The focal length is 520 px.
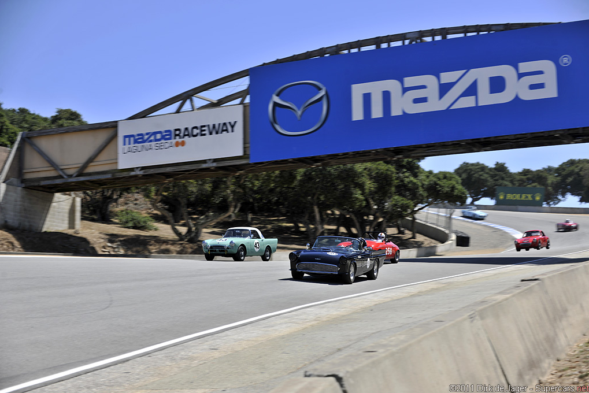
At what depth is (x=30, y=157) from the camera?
32961 millimetres

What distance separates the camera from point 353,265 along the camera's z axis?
1477cm

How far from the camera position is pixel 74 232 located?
35.6 m

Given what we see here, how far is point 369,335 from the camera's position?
7234 millimetres

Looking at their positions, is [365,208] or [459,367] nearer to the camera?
[459,367]

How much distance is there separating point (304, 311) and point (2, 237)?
25.2 m

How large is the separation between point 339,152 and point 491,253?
19.3 meters

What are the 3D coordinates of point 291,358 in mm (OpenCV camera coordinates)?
(-34, 1919, 6128)

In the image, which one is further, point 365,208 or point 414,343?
point 365,208

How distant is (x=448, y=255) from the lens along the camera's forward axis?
4416 cm

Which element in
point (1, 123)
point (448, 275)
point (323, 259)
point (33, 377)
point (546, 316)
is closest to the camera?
point (33, 377)

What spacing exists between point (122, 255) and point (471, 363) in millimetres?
26664

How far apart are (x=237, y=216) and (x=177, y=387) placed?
2170 inches

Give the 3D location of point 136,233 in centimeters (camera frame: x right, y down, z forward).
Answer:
(-1228, 290, 4027)

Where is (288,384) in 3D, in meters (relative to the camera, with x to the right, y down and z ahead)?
(-0.04, 1.19, 3.28)

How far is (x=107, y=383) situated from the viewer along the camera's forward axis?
5.17 metres

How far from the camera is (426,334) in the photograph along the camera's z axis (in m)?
4.23

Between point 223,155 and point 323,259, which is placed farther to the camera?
point 223,155

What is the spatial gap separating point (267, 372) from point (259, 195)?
1541 inches

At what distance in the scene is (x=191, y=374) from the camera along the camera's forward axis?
555 centimetres

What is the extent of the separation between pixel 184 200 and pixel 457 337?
115 ft

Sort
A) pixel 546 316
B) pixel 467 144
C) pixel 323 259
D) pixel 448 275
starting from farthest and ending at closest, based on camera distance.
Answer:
pixel 467 144 → pixel 448 275 → pixel 323 259 → pixel 546 316

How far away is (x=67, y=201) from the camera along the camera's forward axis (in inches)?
1450
